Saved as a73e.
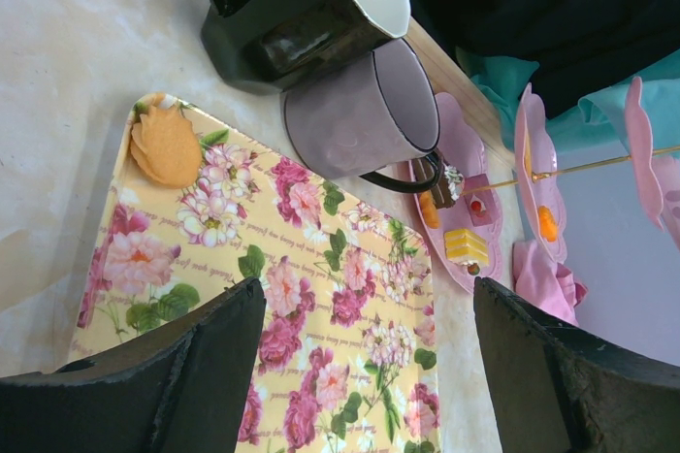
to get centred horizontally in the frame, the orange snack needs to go left.
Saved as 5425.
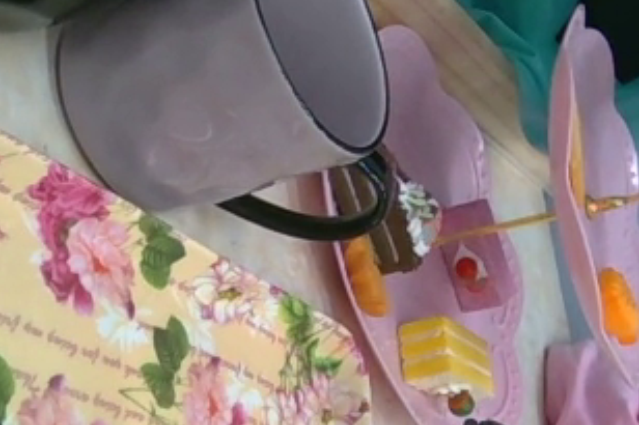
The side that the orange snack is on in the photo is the right.
